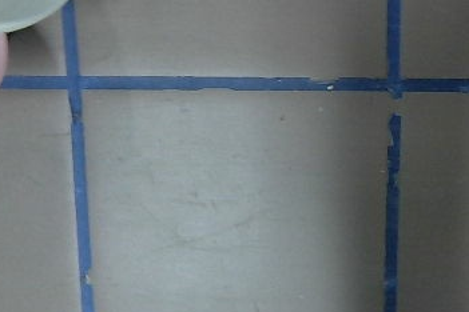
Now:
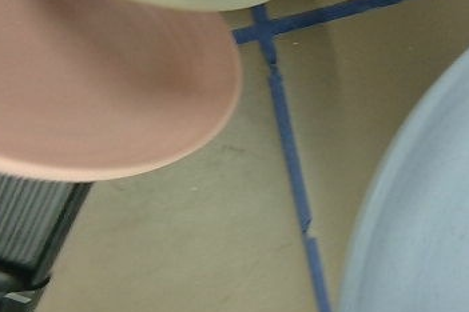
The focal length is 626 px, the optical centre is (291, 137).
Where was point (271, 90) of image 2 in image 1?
[72, 136]
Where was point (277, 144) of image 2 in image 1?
[69, 187]
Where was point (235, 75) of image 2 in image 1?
out of view
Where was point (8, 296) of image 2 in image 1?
out of view
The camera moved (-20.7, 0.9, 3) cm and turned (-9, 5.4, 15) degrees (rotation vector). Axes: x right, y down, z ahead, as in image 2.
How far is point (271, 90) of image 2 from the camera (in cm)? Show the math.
Match in image 1: (72, 136)
Lens distortion: small
With the camera's turn undone = (72, 136) rotated by (9, -5.4, -15) degrees = (-3, 104)
Parallax in x = -3 - 271 = -274 px
Pixels from centre = -3 - 291 = -294 px
Depth = (focal length * move right - pixels from centre * move ahead) / parallax = (626 * (-20.7) - (-294) * 3) / (-274) = (-12958.2 - (-882)) / (-274) = -12076.2 / (-274) = 44.1 cm
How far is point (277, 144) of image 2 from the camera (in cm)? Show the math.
Match in image 1: (69, 187)
Lens distortion: small
With the camera's turn undone = (69, 187) rotated by (9, -5.4, -15) degrees = (11, 155)
Parallax in x = 11 - 277 = -266 px
Pixels from centre = 11 - 291 = -280 px
Depth = (focal length * move right - pixels from centre * move ahead) / parallax = (626 * (-20.7) - (-280) * 3) / (-266) = (-12958.2 - (-840)) / (-266) = -12118.2 / (-266) = 45.6 cm
